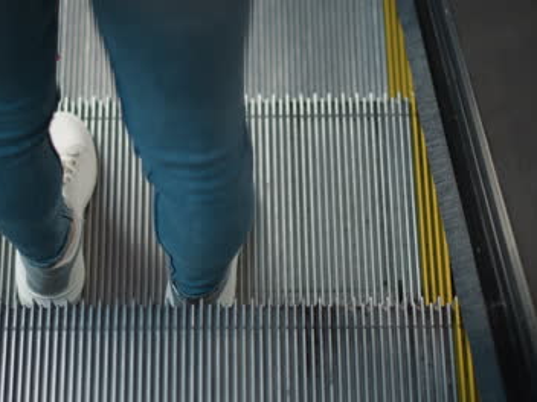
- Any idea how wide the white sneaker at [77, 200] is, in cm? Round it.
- Somewhere near 9 cm.
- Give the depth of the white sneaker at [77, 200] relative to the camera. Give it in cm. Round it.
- Depth: 158 cm.
